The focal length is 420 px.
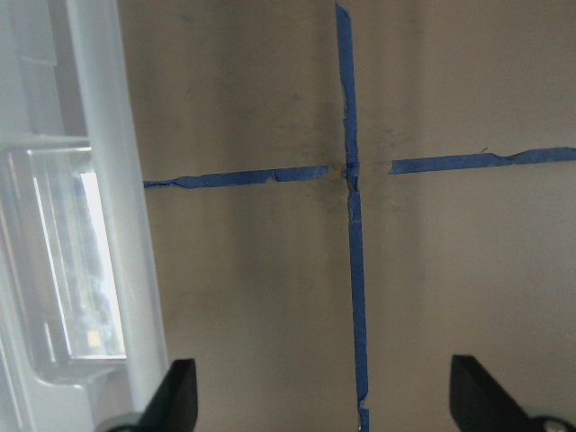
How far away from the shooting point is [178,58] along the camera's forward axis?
29.6 centimetres

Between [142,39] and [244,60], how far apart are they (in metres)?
0.074

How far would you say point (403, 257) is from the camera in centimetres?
32.1

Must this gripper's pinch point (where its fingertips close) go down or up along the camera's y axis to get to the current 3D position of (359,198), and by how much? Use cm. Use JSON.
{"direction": "up", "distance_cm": 7.1}

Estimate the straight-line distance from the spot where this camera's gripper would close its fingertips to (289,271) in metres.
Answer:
0.170

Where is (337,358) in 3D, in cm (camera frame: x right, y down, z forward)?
(3.7, 12.0, 34.4)

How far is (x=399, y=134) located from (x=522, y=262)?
0.138 meters

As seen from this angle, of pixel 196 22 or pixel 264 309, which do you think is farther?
pixel 264 309

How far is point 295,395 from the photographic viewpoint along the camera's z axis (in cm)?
35.4

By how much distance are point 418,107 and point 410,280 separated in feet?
0.430

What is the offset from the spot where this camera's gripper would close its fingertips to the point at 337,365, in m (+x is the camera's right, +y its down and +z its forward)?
(0.025, 0.067, 0.186)

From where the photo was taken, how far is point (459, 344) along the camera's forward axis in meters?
0.336

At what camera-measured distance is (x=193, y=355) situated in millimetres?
350

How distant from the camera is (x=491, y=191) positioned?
12.04 inches

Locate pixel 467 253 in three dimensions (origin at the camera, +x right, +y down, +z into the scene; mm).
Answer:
(133, 31, 318)

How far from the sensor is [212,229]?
32.4cm

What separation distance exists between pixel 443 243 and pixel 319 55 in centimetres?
16.6

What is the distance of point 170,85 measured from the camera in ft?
0.986

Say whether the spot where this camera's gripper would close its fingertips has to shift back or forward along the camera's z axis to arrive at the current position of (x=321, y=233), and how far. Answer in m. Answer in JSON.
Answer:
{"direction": "forward", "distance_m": 0.160}

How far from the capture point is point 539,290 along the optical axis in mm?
322

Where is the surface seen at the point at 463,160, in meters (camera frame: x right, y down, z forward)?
(0.123, -0.038, 0.302)

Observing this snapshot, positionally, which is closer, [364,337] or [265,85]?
[265,85]

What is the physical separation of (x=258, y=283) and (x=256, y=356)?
6.5 centimetres

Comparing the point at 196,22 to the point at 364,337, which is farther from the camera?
the point at 364,337

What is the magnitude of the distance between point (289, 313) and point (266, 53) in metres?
0.199
